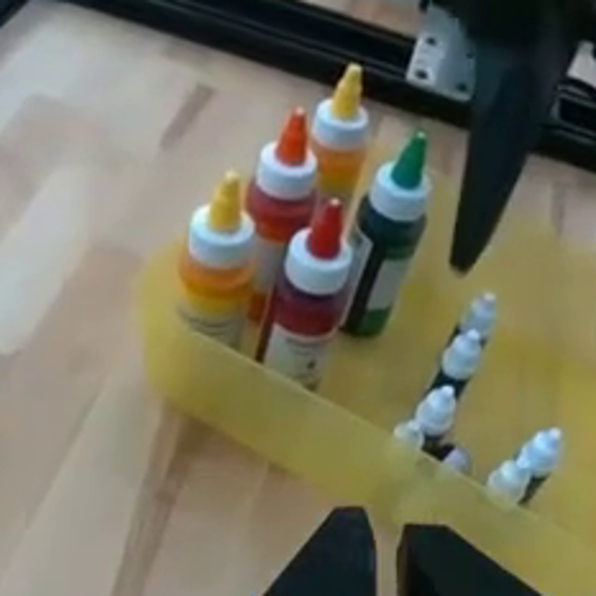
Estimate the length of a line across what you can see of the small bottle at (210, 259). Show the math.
Actual span: about 3.0 cm
Edge pixels: (180, 259), (249, 259)
Span in the image = 249 - 180 = 69 px
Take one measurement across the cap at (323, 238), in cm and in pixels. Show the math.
Actual span: about 4.1 cm
Edge pixels: (312, 295), (331, 199)
Span in the image = sqrt((331 - 312)^2 + (295 - 199)^2) = 98 px
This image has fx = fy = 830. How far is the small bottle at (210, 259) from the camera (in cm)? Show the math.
Depth = focal length * actual span / span in the image = 830 * 3.0 / 69 = 36.1 cm
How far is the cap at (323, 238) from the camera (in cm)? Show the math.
Depth = focal length * actual span / span in the image = 830 * 4.1 / 98 = 34.7 cm
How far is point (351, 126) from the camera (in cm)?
41.7
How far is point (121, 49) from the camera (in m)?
0.583
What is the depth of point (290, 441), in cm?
37.9
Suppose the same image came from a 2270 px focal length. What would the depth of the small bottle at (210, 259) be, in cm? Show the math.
Depth = focal length * actual span / span in the image = 2270 * 3.0 / 69 = 98.7 cm
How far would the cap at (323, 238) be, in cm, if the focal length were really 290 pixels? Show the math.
Depth = focal length * actual span / span in the image = 290 * 4.1 / 98 = 12.1 cm
